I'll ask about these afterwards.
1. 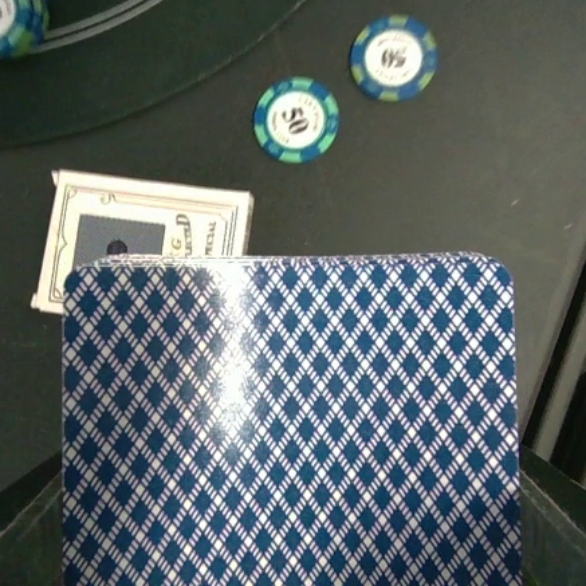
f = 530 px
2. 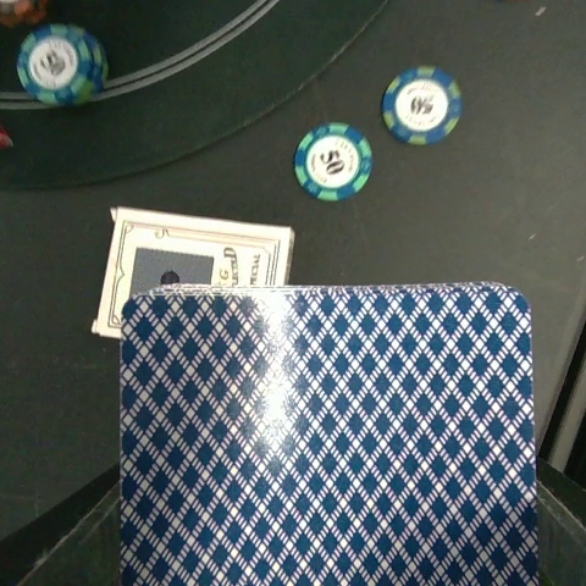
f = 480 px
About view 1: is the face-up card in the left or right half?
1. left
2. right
1. left
